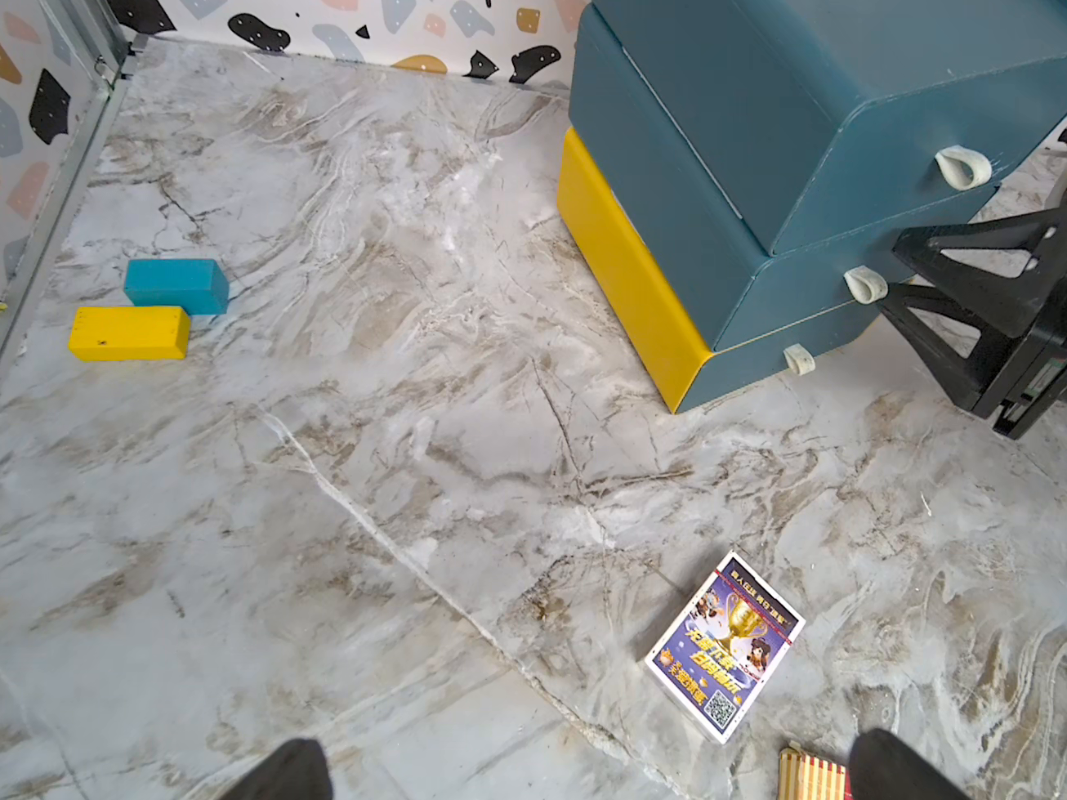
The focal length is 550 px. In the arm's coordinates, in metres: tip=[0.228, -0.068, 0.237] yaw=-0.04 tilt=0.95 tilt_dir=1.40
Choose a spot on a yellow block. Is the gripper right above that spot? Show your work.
Yellow block: pixel (125, 332)
Going straight down, the gripper lands at: (515, 747)
Offset right in the picture ≈ -0.254 m
Offset up in the picture ≈ 0.216 m
Picture right, in the arm's axes = (cos(yaw), sin(yaw)) = (cos(-0.04), sin(-0.04)) = (0.999, -0.040)
Picture up, in the arm's axes = (-sin(yaw), cos(yaw)) = (0.040, 0.999)
Move = offset right × picture right + offset up × picture up = -0.254 × (0.999, -0.040) + 0.216 × (0.040, 0.999) = (-0.245, 0.226) m
New position = tip + move = (0.228, -0.068) + (-0.245, 0.226) = (-0.017, 0.158) m
Distance to move = √((-0.245)² + 0.226²) = 0.333 m
Lined up (within 0.02 m)? 0.333 ≥ 0.02, so no
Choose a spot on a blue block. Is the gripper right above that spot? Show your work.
Blue block: pixel (185, 284)
Going straight down, the gripper lands at: (515, 747)
Offset right in the picture ≈ -0.225 m
Offset up in the picture ≈ 0.247 m
Picture right, in the arm's axes = (cos(yaw), sin(yaw)) = (cos(-0.04), sin(-0.04)) = (0.999, -0.040)
Picture up, in the arm's axes = (-sin(yaw), cos(yaw)) = (0.040, 0.999)
Move = offset right × picture right + offset up × picture up = -0.225 × (0.999, -0.040) + 0.247 × (0.040, 0.999) = (-0.215, 0.256) m
New position = tip + move = (0.228, -0.068) + (-0.215, 0.256) = (0.013, 0.188) m
Distance to move = √((-0.215)² + 0.256²) = 0.334 m
Lined up (within 0.02 m)? 0.334 ≥ 0.02, so no
